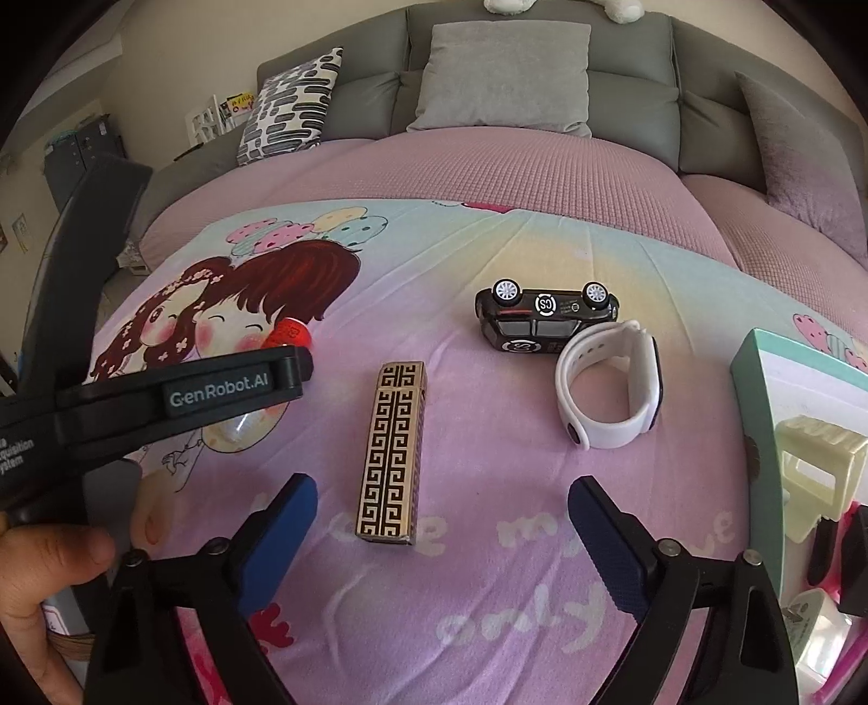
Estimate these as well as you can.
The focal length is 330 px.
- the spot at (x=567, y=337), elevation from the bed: 16 mm.
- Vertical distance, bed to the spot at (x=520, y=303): 27 mm.
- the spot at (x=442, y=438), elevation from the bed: 0 mm.
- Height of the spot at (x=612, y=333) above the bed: 21 mm.
